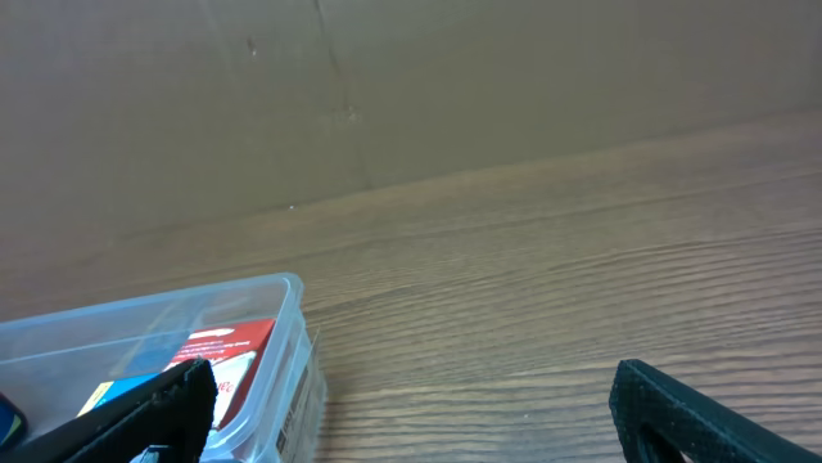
- How much further along its pointing direction must the tool tip go to reach the level of the container at [81, 347]?
Options: 0.13 meters | 0.18 meters | 0.26 meters | 0.37 meters
- 0.18 meters
- Which way should the end effector shift to line up with the container at [81, 347], left or right?
Options: left | right
- left
